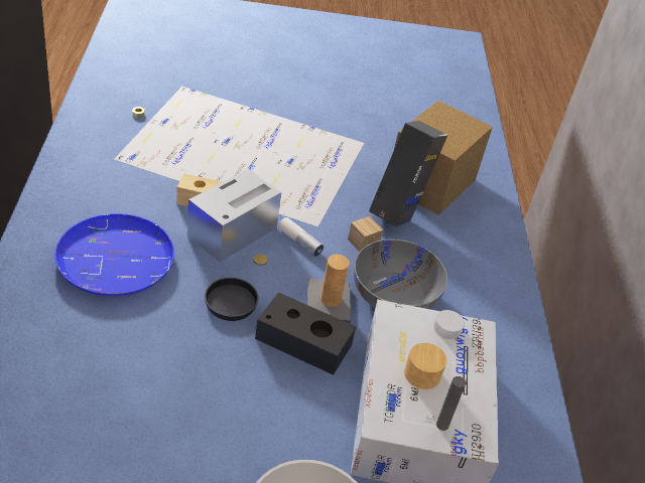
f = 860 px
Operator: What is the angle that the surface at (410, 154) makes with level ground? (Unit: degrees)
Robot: approximately 68°
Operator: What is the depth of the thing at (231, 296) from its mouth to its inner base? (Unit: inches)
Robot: approximately 0.3 inches
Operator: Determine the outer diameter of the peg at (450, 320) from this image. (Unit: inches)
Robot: approximately 1.2 inches
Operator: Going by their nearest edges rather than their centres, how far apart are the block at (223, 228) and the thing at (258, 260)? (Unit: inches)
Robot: approximately 0.8 inches
